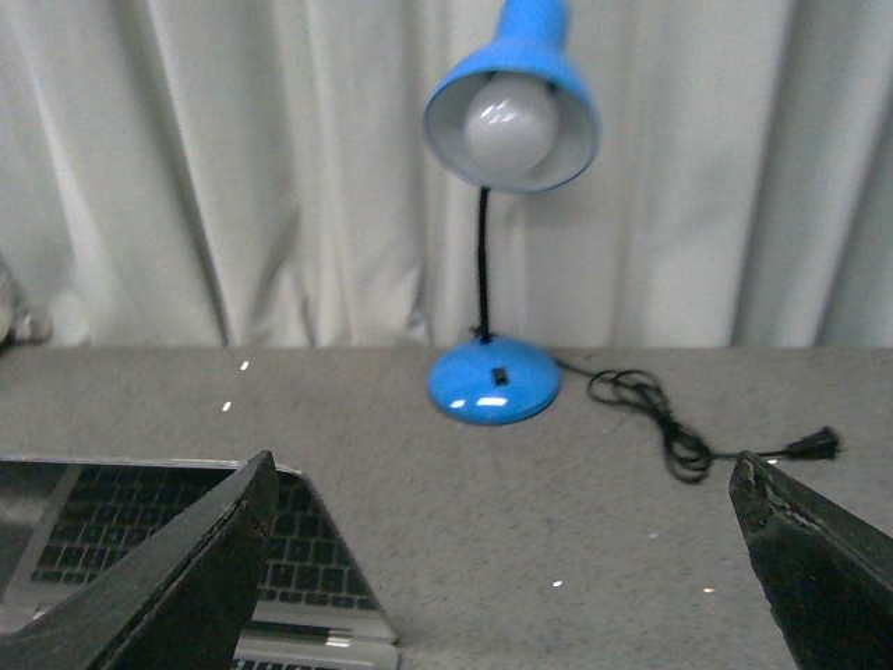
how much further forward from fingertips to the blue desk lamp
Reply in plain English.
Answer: About 13.6 inches.
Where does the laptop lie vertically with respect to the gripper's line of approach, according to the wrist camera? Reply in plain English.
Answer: Should be 5.5 inches down.
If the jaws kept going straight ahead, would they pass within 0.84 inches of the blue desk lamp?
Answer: nope
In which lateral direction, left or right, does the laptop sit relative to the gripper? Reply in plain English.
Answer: For the laptop, it's left.
